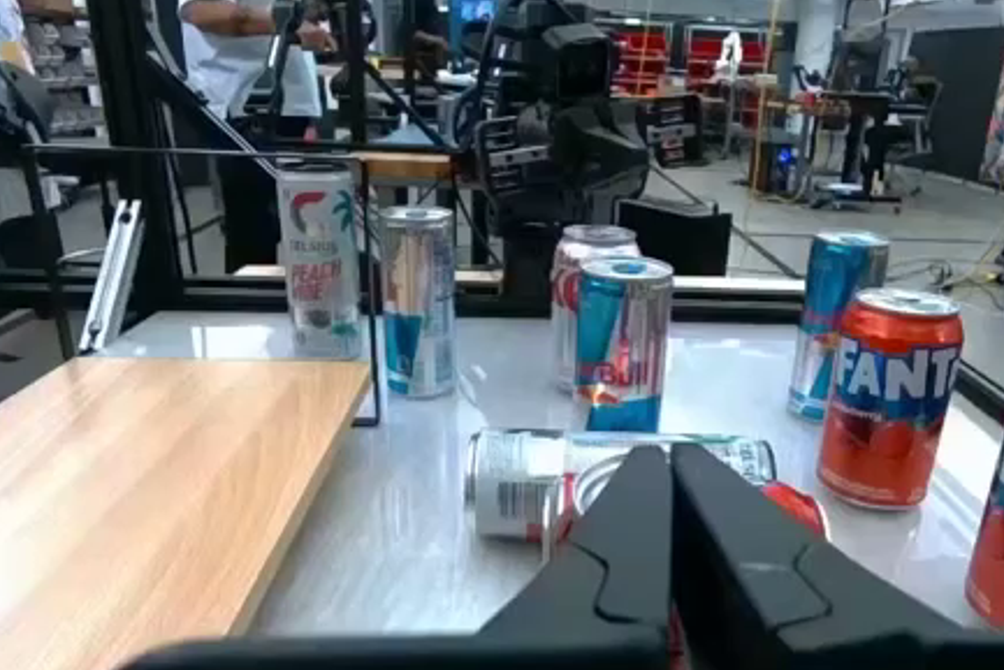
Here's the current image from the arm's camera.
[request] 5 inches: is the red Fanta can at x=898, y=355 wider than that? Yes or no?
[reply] No.
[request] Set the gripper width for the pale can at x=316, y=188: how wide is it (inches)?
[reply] About 1.7 inches.
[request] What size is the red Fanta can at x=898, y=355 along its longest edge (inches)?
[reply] About 5.0 inches.
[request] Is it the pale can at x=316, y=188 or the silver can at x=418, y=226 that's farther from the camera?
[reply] The silver can.
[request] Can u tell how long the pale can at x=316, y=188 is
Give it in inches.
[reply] About 4.6 inches.
